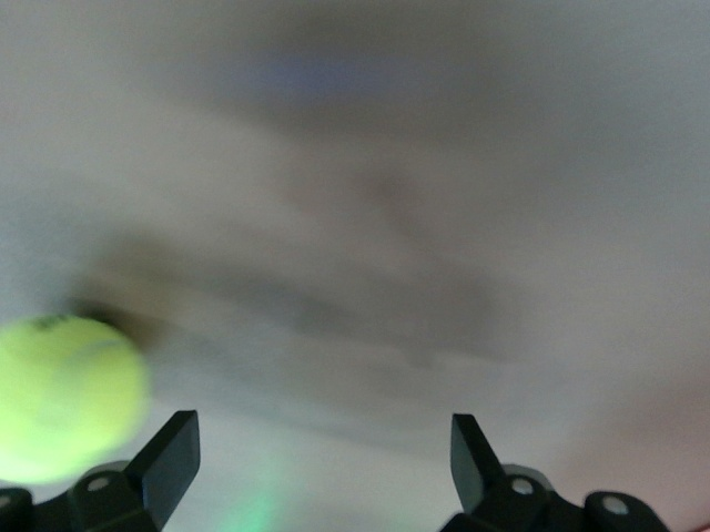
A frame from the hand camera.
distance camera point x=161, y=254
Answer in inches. 6.6 inches
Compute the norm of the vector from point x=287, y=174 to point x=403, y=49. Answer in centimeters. 5.2 centimeters
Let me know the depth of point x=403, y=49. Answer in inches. 4.5 inches
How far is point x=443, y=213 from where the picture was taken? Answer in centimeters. 14.2 centimeters
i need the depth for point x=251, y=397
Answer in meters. 0.221 meters
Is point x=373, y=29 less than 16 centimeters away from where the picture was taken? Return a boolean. True
